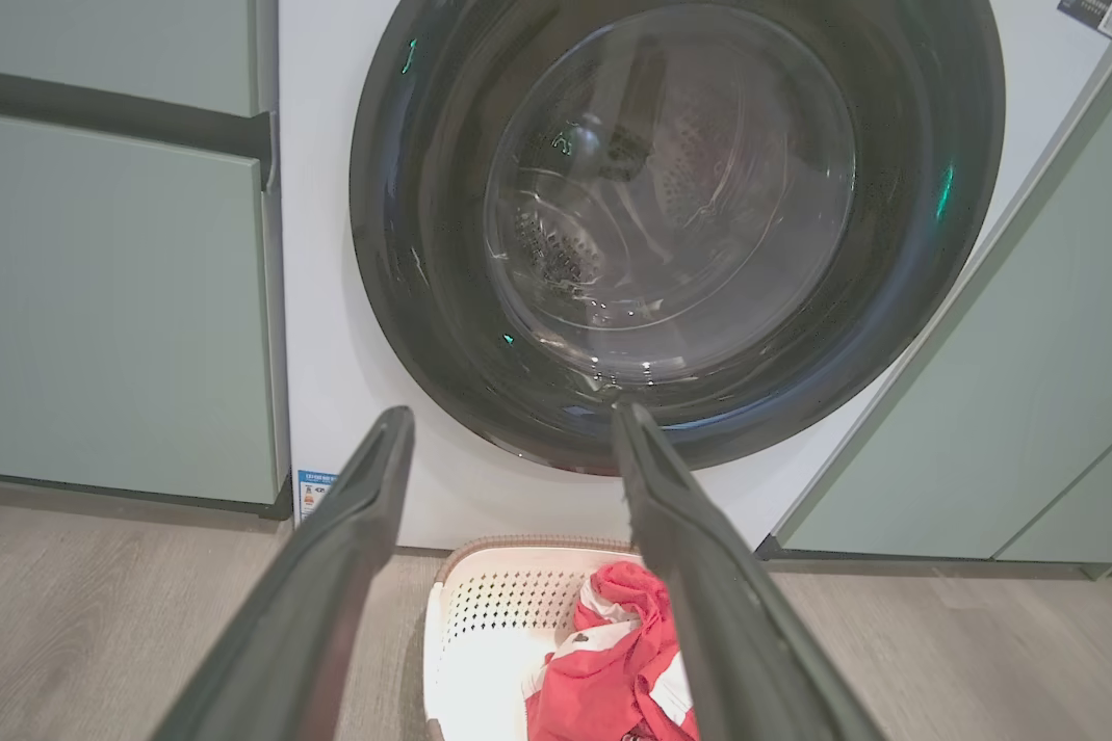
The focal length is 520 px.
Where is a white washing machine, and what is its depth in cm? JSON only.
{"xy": [652, 200], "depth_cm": 43.6}
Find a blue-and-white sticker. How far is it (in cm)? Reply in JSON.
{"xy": [310, 478], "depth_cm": 57.1}
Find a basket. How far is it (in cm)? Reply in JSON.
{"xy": [510, 582], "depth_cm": 57.3}
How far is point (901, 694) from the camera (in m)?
0.66
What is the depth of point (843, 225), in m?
0.42
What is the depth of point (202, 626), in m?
0.56
